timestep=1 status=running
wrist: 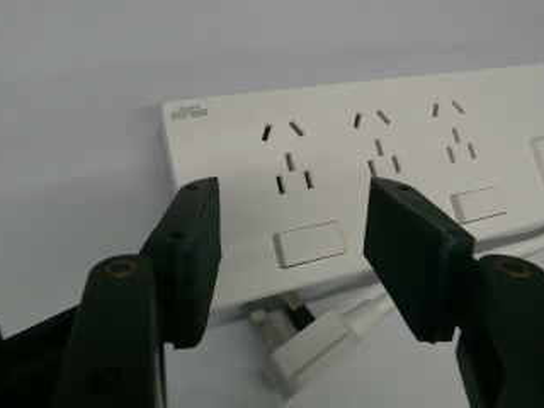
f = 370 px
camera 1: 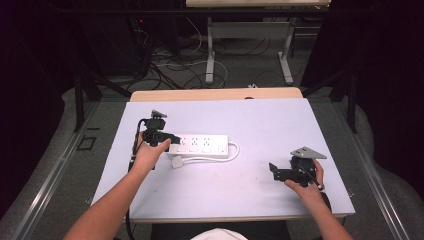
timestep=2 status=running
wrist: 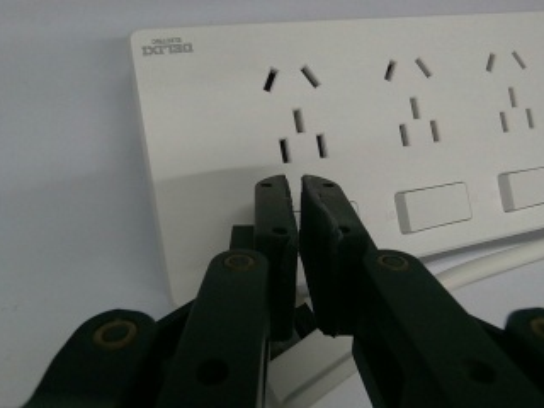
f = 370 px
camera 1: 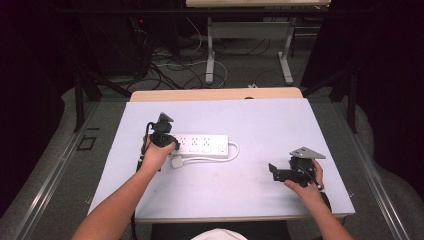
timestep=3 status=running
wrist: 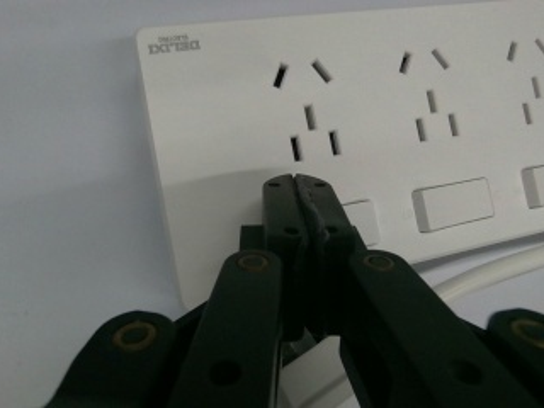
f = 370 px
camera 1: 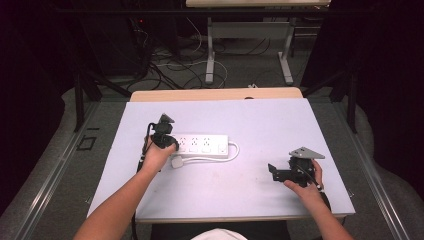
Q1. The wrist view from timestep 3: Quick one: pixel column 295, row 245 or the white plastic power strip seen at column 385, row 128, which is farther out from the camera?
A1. Looks like the white plastic power strip seen at column 385, row 128.

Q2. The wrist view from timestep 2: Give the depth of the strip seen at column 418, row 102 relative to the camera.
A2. It's roughly 131 millimetres from the lens.

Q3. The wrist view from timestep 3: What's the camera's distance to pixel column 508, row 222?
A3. Pixel column 508, row 222 sits about 127 millimetres away.

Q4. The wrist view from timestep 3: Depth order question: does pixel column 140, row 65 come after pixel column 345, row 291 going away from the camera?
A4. yes

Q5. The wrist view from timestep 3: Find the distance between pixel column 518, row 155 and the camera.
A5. I'd say 130 millimetres.

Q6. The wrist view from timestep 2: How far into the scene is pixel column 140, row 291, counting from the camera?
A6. 128 millimetres.

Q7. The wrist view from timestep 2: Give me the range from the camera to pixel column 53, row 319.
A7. Depth: 121 millimetres.

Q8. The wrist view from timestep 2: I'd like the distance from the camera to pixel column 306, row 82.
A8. It's roughly 122 millimetres from the lens.

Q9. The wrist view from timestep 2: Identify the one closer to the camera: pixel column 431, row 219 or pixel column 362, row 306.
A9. Looks like pixel column 362, row 306.

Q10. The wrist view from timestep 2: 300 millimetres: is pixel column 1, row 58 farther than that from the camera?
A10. no

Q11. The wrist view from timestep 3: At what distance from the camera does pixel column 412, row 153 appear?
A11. I'd estimate 122 millimetres.

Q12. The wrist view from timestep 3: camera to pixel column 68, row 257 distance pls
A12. Roughly 121 millimetres from the viewpoint.

